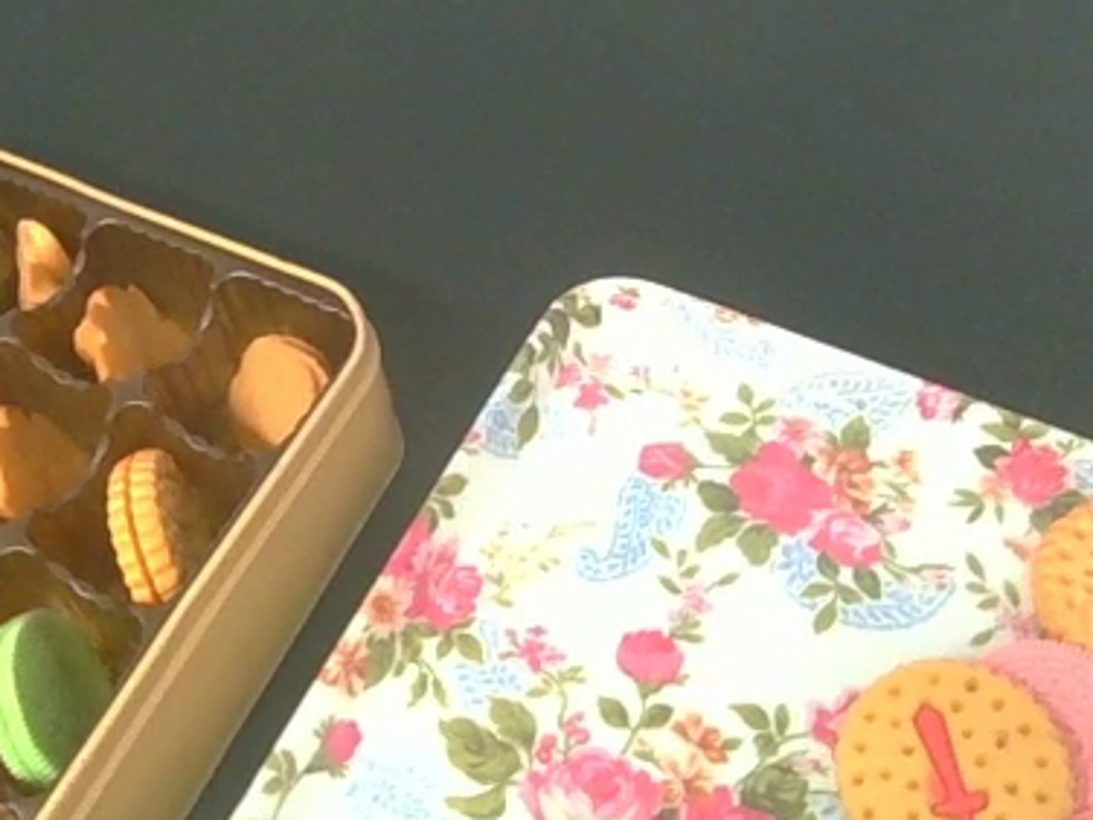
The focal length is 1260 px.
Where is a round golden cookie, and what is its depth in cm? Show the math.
Location: (952, 748)
Edge pixels: (838, 777), (1071, 777)
Apparent span = 1071 − 838 = 233 px
Actual span ≈ 4.7 cm
Distance = focal length × actual span / apparent span = 1260 × 4.7 / 233 = 25.4 cm
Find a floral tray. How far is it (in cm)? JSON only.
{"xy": [731, 524], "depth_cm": 32.1}
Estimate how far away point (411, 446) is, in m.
0.347
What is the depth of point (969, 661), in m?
0.282
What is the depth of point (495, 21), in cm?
45.4
